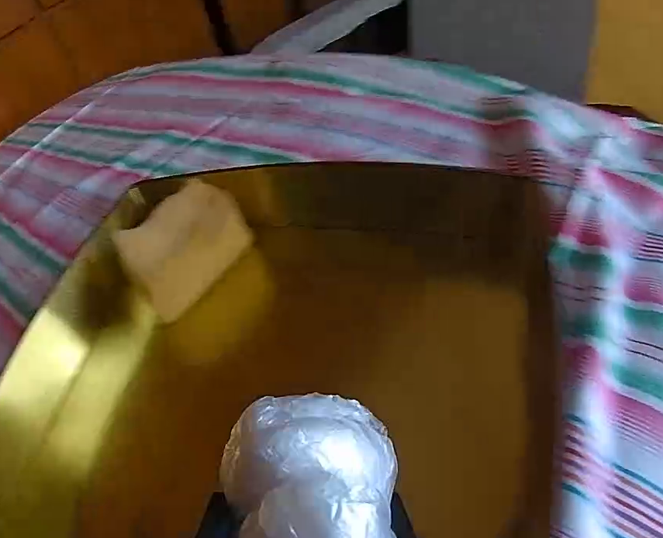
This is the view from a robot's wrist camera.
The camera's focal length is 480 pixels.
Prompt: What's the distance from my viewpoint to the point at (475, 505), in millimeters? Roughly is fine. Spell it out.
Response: One hundred eighty-one millimetres

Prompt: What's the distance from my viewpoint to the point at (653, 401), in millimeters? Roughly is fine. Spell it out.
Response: One hundred ninety-eight millimetres

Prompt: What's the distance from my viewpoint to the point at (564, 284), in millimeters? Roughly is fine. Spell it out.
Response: Two hundred forty-nine millimetres

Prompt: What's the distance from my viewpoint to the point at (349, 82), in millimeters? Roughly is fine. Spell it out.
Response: Four hundred sixty-three millimetres

